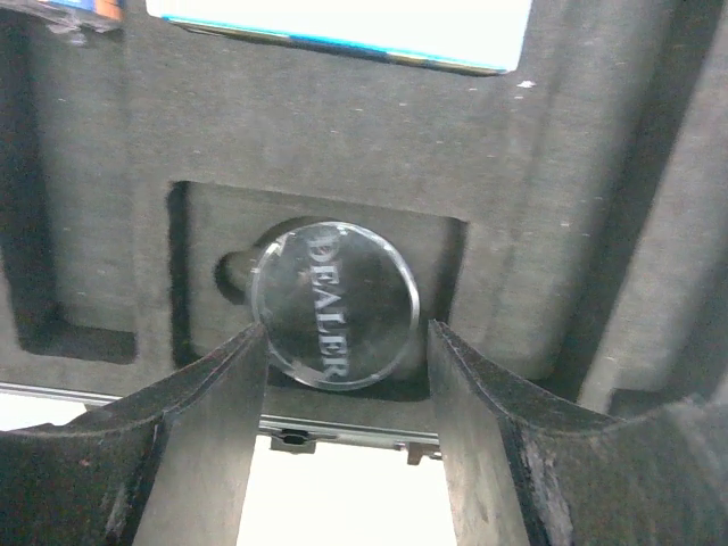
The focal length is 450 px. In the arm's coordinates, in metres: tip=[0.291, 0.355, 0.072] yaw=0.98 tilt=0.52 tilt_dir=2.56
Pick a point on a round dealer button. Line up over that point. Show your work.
Round dealer button: pixel (334, 298)
Going straight down, the gripper lands at: (350, 326)
Error right in the picture ≈ -0.004 m
Error up in the picture ≈ 0.010 m
Picture right, in the arm's axes = (cos(yaw), sin(yaw)) = (cos(0.98), sin(0.98)) = (0.557, 0.830)
Picture up, in the arm's axes = (-sin(yaw), cos(yaw)) = (-0.830, 0.557)
Move = error right * picture right + error up * picture up = -0.004 * (0.557, 0.830) + 0.010 * (-0.830, 0.557) = (-0.011, 0.002) m
Goal = tip + move = (0.291, 0.355) + (-0.011, 0.002) = (0.280, 0.357) m
Length of the move = sqrt((-0.011)^2 + 0.002^2) = 0.011 m
Lined up before the move (within 0.02 m)? 0.011 < 0.02, so yes
